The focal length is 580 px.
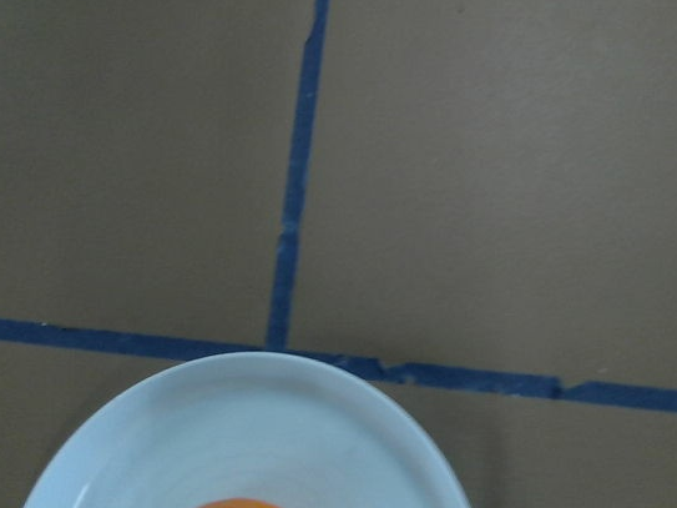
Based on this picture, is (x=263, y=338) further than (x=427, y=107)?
No

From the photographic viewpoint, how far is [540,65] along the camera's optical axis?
0.328 m

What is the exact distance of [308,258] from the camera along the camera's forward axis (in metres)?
0.311

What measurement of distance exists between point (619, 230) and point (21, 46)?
14.14 inches

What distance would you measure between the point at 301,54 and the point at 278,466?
0.226 m

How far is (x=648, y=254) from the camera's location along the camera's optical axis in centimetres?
30.2

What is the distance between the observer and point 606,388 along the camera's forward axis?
289 mm

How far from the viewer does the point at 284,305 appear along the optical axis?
307 mm

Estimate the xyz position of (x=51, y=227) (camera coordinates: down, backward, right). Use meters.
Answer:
(-0.015, -0.321, -0.159)

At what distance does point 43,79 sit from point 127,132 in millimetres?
64

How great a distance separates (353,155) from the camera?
0.322 m

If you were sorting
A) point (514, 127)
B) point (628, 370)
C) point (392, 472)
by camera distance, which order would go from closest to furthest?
1. point (392, 472)
2. point (628, 370)
3. point (514, 127)

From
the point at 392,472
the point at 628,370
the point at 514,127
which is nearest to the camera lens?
the point at 392,472

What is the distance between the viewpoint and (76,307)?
0.312m

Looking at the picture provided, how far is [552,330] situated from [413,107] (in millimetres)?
143

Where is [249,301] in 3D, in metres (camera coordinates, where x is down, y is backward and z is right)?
(0.025, -0.308, -0.047)

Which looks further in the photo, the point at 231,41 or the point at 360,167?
the point at 231,41

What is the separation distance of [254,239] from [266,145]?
0.054m

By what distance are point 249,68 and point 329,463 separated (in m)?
0.222

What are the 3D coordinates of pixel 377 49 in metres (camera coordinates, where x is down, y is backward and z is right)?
(-0.120, -0.336, 0.023)

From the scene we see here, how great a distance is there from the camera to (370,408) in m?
0.267

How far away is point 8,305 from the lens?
31.3 centimetres

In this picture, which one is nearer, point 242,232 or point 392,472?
point 392,472
